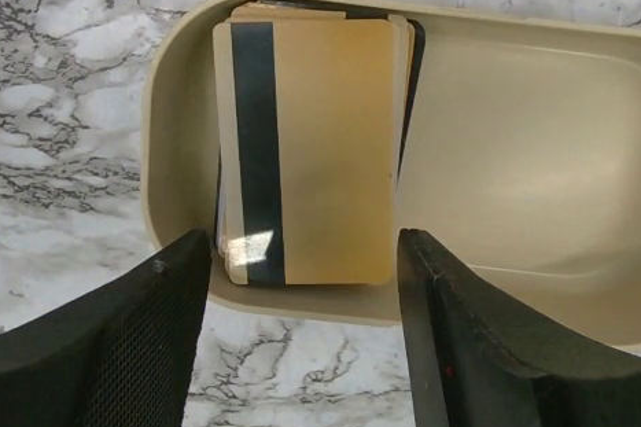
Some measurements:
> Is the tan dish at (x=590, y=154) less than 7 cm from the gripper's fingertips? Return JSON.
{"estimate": false}
